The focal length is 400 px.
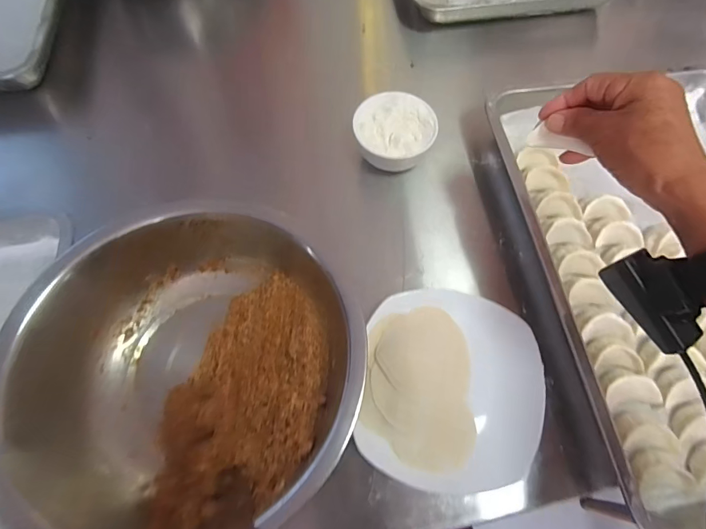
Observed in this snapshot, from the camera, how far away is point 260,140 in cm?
104.1

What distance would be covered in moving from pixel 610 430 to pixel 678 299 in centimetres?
15.7

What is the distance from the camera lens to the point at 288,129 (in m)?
1.088

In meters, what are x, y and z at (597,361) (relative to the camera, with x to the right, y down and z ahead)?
(0.246, 0.098, 0.375)

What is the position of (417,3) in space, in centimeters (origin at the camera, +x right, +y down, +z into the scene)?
(9.6, -37.5, 55.7)

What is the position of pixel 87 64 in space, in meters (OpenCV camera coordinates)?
(-0.410, -0.314, 0.658)

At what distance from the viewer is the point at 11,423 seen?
340mm

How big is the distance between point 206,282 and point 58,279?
0.390 feet

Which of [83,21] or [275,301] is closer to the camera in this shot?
[275,301]

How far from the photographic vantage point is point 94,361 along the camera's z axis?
1.289ft

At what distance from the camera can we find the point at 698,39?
60.7cm

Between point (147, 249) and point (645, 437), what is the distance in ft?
1.649

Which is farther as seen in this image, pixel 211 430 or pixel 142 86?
pixel 142 86

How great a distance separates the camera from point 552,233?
16.88 inches

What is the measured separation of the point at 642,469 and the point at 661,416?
68 millimetres

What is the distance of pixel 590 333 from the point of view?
387 mm

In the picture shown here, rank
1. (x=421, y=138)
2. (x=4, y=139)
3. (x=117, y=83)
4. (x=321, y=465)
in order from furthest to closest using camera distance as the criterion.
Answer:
(x=117, y=83), (x=4, y=139), (x=421, y=138), (x=321, y=465)

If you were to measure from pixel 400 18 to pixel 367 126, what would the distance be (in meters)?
0.312

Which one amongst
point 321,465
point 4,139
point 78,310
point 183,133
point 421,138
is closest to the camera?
point 321,465

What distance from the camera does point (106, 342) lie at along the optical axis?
40.1 centimetres

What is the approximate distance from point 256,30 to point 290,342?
66.8 centimetres

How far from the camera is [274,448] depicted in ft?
1.119

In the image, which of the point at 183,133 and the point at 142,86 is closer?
the point at 142,86
